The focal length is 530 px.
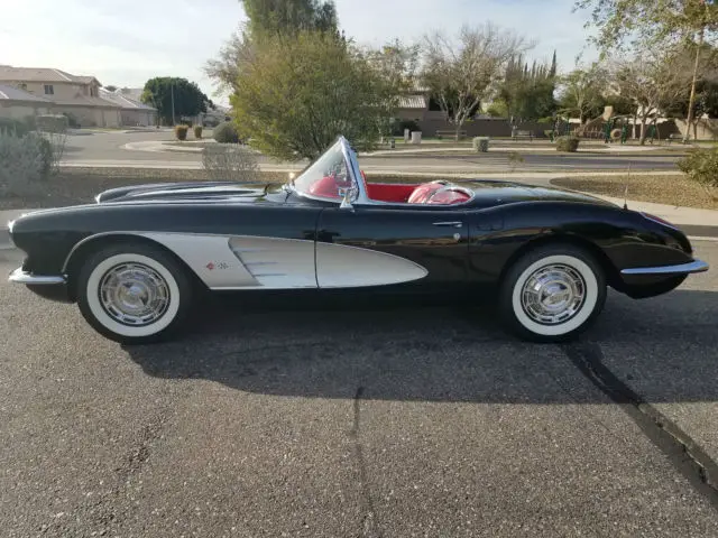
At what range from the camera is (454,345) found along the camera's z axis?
3521mm

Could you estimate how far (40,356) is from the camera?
329cm

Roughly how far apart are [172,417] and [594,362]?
2.48m

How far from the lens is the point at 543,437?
2.50 m

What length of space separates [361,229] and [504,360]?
120 centimetres

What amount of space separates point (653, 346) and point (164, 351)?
126 inches

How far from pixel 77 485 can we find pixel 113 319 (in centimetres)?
143

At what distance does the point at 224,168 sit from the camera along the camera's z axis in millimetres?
10906

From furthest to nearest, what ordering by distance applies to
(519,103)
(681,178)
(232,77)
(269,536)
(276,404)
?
(519,103), (232,77), (681,178), (276,404), (269,536)

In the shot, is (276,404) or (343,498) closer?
(343,498)

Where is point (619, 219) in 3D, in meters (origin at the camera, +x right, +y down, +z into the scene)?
(1.72, -0.33, 3.51)

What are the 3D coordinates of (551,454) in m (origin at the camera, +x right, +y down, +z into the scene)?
(0.86, 0.83, 2.37)

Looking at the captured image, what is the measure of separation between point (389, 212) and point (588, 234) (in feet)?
4.26

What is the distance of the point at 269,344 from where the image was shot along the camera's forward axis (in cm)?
352

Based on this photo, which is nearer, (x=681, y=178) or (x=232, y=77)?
(x=681, y=178)

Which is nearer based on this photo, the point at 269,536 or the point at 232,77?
the point at 269,536

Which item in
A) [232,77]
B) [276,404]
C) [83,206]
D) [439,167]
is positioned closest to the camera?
[276,404]

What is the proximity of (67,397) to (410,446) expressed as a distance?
1827 millimetres

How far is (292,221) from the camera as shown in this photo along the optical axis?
10.8ft

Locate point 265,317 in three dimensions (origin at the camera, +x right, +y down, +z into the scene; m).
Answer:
(-0.70, 0.37, 4.00)

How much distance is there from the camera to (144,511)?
2004 millimetres

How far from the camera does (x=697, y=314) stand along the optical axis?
13.7ft

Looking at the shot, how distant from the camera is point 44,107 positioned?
52.0 meters
